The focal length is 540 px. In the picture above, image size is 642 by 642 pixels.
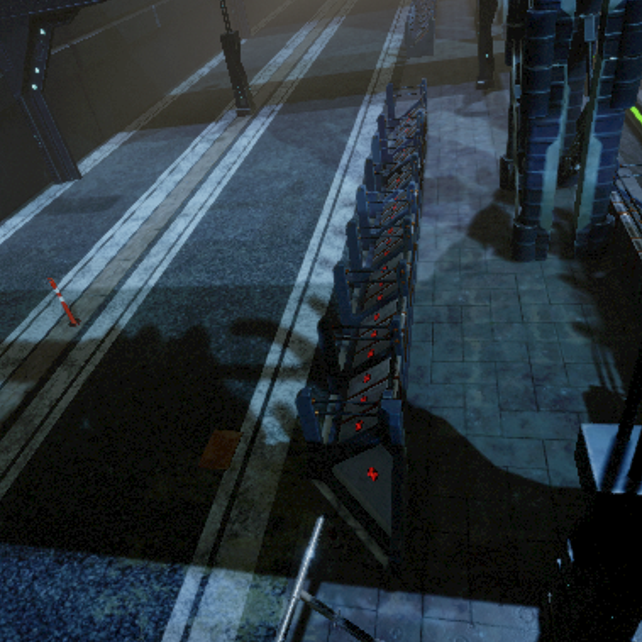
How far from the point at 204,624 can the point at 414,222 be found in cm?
649

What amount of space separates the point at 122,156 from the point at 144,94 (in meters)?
5.48

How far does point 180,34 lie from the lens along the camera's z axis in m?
23.3

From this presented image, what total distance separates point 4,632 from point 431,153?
11953mm

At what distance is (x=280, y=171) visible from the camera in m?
13.6

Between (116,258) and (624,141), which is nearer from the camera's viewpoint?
(116,258)

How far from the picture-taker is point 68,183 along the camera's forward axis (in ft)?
50.6

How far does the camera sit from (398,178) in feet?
36.0

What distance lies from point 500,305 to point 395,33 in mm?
20355

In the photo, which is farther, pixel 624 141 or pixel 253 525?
pixel 624 141

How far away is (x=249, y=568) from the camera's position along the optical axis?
5.55 meters

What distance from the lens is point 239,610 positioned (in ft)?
17.2

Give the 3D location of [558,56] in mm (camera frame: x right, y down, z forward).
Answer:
(3018, -3385, 6948)

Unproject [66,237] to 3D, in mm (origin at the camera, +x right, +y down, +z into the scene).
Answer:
(-5980, -1956, 12507)

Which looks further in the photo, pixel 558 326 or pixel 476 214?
pixel 476 214

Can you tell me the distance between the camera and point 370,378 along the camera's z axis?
6625 millimetres

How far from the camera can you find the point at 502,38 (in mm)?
20011

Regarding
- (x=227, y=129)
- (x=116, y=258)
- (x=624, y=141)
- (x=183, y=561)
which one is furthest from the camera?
(x=227, y=129)

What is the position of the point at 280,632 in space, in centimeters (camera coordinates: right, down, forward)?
(-33, 246, 434)

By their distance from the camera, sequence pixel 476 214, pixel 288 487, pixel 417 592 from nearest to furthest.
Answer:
pixel 417 592 < pixel 288 487 < pixel 476 214

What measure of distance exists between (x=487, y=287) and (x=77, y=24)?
1552cm

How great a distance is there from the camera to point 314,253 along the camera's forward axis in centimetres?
1022

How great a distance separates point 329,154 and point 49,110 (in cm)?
768
